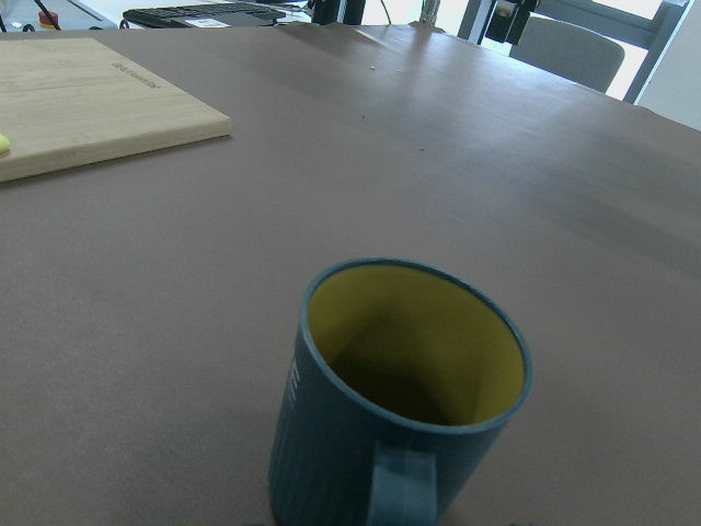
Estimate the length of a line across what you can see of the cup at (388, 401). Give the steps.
Actual size ≈ 7.1 cm
Edge pixels: (287, 381), (503, 425)
Size in the image = sqrt((503 - 287)^2 + (425 - 381)^2) = 220 px
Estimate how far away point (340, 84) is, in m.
0.725
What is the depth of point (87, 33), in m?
0.639
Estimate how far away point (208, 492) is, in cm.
21.1
